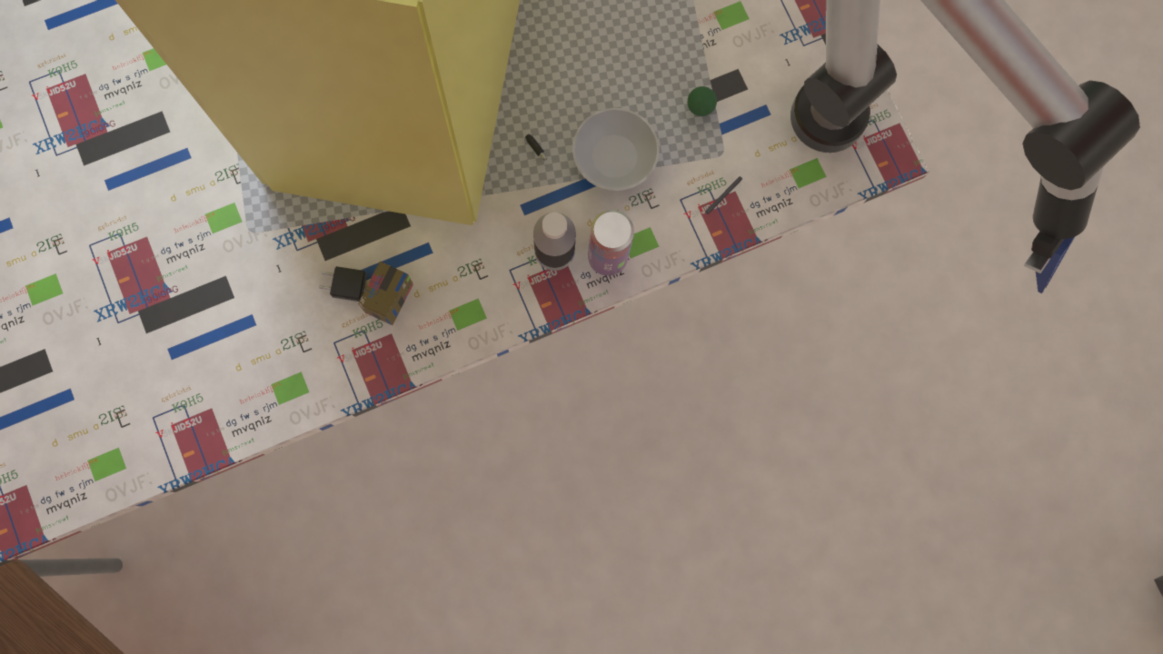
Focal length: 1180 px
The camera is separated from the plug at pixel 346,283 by 1.52m.
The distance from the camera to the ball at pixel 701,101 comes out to 1.56m.
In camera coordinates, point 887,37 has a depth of 2.47m.
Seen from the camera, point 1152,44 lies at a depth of 2.48m.
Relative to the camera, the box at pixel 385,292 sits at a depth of 1.48m.
